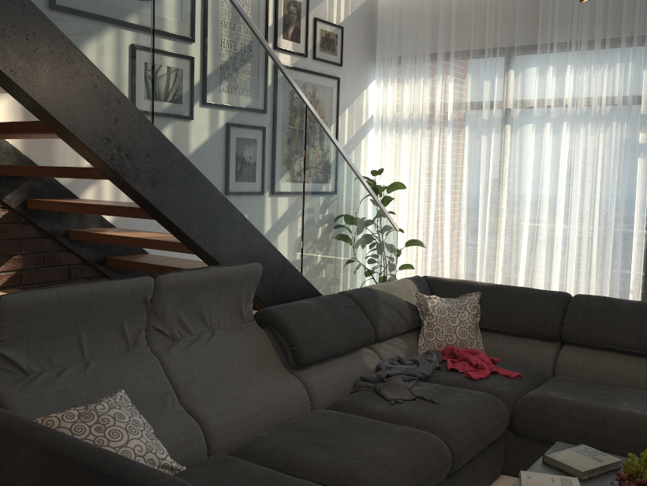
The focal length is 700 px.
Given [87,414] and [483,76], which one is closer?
[87,414]

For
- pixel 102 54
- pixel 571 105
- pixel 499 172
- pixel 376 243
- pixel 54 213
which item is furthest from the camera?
pixel 499 172

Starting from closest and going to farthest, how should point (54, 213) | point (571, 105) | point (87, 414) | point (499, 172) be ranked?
point (87, 414) → point (54, 213) → point (571, 105) → point (499, 172)

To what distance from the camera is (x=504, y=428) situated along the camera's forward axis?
316 centimetres

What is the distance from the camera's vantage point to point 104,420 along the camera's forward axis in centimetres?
220

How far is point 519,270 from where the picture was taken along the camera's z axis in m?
5.74

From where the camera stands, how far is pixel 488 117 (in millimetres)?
5682

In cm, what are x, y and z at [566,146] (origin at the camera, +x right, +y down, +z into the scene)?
(187, -74, 537)

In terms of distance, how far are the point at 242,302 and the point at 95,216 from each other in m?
1.36

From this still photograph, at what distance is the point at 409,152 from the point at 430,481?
13.0ft

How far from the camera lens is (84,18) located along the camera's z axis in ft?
8.38

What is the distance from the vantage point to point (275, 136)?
3.51m

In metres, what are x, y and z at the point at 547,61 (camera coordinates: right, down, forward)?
(1.74, -1.41, 5.43)

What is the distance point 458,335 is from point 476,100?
2600mm

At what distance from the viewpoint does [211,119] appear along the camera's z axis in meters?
3.13

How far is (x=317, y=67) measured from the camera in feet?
18.6

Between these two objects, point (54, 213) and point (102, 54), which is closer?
point (102, 54)

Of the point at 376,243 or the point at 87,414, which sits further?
the point at 376,243

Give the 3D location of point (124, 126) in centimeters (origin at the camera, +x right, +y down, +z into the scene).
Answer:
(-77, -45, 268)

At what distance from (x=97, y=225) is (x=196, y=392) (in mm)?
1707

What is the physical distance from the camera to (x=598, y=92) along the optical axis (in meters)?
5.23

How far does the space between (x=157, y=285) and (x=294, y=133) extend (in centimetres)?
128

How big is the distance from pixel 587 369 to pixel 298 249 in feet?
5.39
